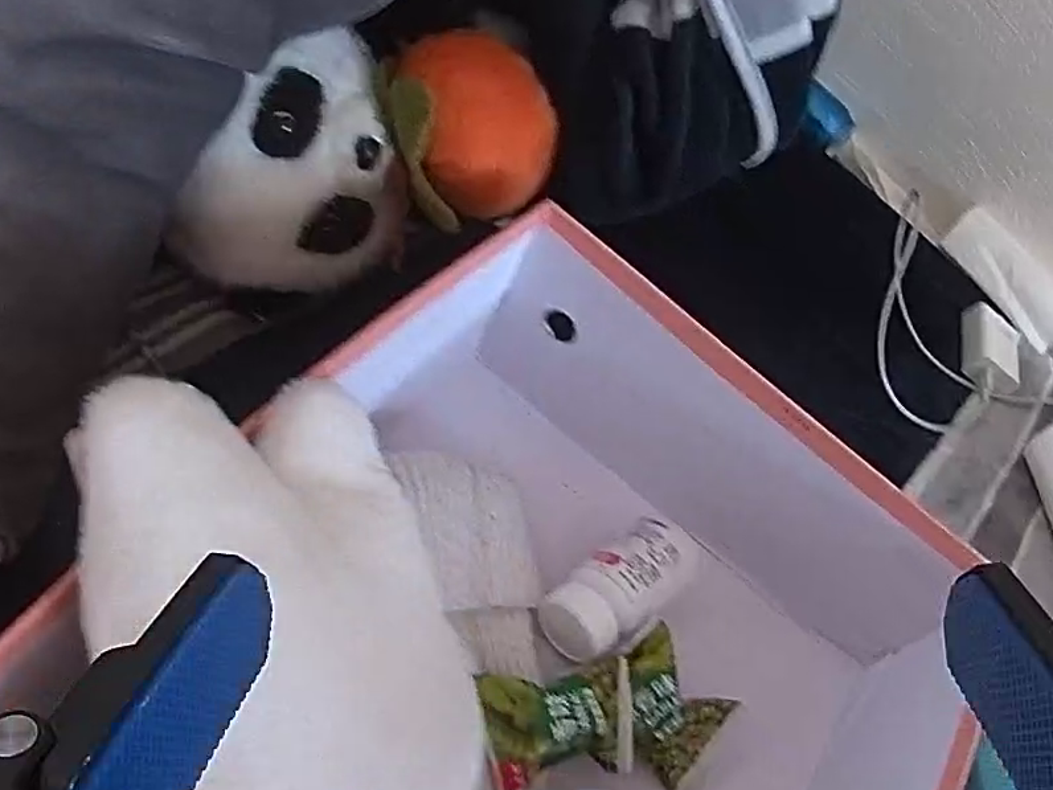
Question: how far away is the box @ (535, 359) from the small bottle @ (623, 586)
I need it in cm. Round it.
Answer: About 14 cm apart.

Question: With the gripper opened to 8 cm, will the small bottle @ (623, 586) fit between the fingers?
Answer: Yep

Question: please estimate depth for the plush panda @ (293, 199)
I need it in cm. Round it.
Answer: That's 38 cm.

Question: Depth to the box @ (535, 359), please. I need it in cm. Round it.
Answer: 45 cm from the camera.

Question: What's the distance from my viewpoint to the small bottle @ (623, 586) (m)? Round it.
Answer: Estimated at 0.38 m.

